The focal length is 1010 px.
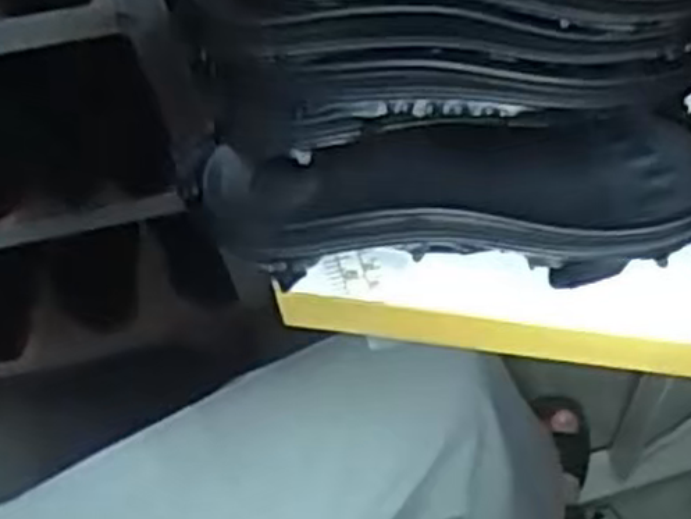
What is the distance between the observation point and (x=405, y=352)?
0.651m

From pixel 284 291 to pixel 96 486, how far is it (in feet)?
0.679

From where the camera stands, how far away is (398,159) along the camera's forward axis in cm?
46.4

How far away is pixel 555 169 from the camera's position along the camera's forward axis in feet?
1.535

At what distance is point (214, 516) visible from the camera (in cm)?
58.1

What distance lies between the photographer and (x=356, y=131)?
465 millimetres

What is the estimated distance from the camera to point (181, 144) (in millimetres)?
917

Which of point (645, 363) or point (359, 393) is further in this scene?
point (359, 393)

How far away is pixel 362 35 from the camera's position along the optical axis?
45.3cm

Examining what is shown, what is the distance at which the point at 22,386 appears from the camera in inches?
48.56

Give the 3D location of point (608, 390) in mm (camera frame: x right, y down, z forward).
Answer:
(337, 167, 1246)

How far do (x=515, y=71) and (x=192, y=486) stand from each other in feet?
0.993

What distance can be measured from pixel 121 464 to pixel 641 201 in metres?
0.340

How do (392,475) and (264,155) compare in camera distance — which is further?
(392,475)

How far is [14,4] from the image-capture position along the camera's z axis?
0.789m

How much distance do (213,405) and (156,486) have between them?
0.063 meters

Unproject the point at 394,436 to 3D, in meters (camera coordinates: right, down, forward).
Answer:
(0.032, 0.110, 0.623)

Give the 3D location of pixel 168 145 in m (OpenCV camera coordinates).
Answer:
(-0.151, -0.099, 0.922)

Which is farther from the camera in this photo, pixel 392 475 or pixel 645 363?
pixel 392 475

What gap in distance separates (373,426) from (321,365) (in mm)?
55

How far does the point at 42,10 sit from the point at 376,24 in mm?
419
